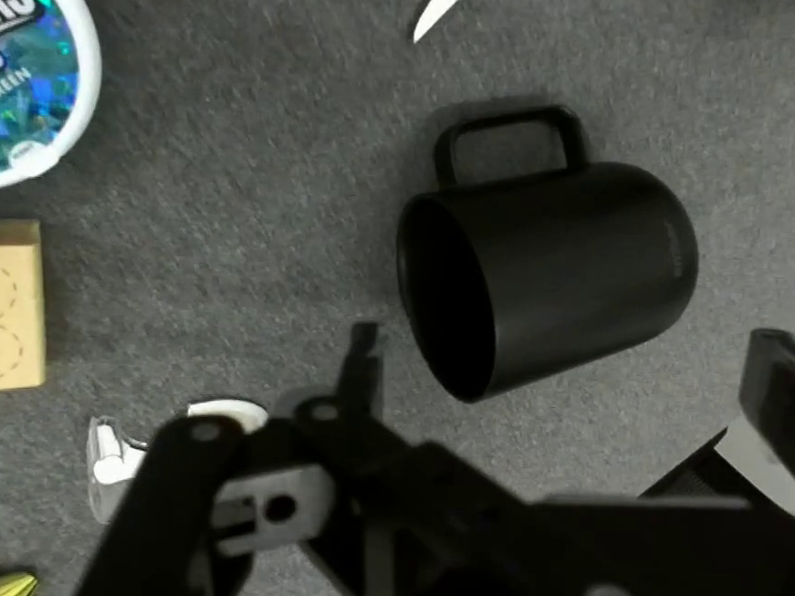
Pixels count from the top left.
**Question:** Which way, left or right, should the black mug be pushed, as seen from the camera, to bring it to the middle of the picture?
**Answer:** Left

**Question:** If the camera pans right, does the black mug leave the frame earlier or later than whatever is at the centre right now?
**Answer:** Later

